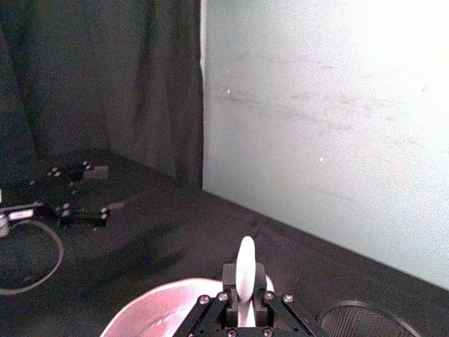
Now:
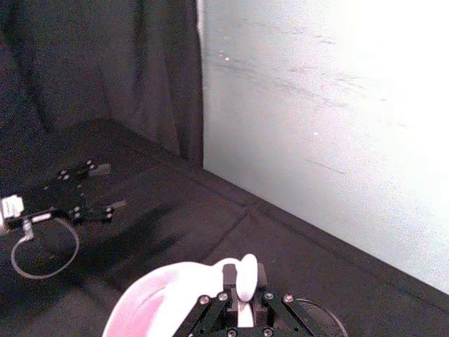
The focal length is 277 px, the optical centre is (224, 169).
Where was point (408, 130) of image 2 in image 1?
[417, 149]
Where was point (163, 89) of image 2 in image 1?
[164, 120]
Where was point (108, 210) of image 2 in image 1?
[103, 210]
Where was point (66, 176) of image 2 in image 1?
[58, 173]
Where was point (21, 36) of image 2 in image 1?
[27, 57]
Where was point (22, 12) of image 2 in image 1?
[32, 36]
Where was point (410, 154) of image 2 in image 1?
[422, 174]
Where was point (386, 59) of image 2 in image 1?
[388, 80]
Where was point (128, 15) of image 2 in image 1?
[135, 47]
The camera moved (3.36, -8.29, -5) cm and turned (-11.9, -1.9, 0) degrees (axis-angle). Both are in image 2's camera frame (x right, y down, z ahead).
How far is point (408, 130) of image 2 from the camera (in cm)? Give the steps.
Same point in image 1: (417, 149)
Lens distortion: small
With the camera's turn undone = (417, 149) rotated by (11.9, 1.9, 0) degrees = (439, 88)
Shift in y = 88 - 130 = -42 px
Pixels from centre = 88 - 169 = -81 px
Depth = (focal length * move down - pixels from centre * move ahead) / shift = (277 * (-8.29) - (-81) * (-5)) / (-42) = (-2296.33 - 405) / (-42) = -2701.33 / (-42) = 64.3 cm
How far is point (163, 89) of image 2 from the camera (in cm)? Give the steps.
Same point in image 1: (164, 120)
Lens distortion: small
With the camera's turn undone = (164, 120) rotated by (11.9, 1.9, 0) degrees = (170, 58)
Shift in y = 58 - 89 = -31 px
Pixels from centre = 58 - 169 = -111 px
Depth = (focal length * move down - pixels from centre * move ahead) / shift = (277 * (-8.29) - (-111) * (-5)) / (-31) = (-2296.33 - 555) / (-31) = -2851.33 / (-31) = 92.0 cm
